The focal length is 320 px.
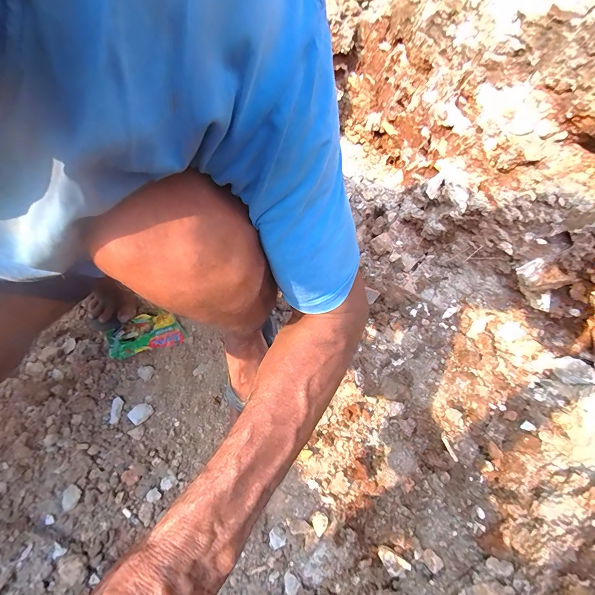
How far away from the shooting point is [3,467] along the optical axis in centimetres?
52.9

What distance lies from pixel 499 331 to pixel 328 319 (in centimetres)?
49.1

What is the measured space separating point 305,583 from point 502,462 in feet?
1.164

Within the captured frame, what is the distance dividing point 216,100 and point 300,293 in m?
0.150

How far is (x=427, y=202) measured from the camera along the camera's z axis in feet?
2.266

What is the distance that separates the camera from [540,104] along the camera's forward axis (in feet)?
1.486

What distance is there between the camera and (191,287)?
0.205 metres

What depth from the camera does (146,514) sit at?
516 mm

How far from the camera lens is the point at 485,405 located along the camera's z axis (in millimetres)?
536

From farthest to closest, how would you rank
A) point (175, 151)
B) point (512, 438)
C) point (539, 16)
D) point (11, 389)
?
point (11, 389)
point (512, 438)
point (539, 16)
point (175, 151)

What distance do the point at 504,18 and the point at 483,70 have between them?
6.3 cm

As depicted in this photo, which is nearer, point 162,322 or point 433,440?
point 433,440

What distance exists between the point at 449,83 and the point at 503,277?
14.09 inches

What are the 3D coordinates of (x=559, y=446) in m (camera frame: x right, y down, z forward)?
(0.413, 0.235, 0.503)

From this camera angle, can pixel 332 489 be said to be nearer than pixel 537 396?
Yes

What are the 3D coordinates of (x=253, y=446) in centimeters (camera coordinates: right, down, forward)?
(-3.3, 11.1, 23.9)

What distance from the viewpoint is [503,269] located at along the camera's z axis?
1.923ft

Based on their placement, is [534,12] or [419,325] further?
[419,325]

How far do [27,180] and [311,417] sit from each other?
24.6 centimetres

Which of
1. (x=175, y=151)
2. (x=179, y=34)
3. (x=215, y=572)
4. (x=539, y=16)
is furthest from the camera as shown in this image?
(x=539, y=16)

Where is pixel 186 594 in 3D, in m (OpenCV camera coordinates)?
(-0.066, 0.178, 0.190)

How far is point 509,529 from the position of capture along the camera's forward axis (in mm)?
434

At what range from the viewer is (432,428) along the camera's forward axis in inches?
21.32
